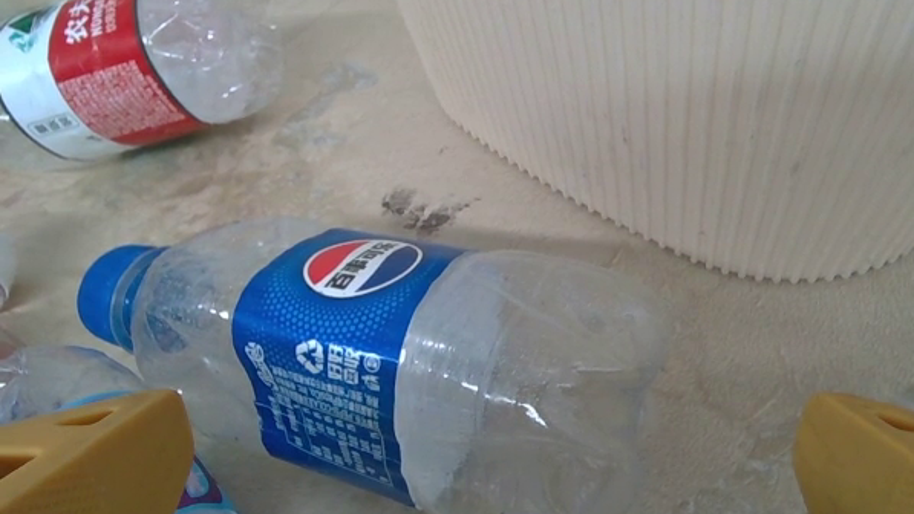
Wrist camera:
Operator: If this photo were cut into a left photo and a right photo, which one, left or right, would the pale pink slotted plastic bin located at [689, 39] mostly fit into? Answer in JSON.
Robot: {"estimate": "right"}
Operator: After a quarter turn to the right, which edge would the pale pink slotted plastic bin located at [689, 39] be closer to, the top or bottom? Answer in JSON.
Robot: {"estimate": "bottom"}
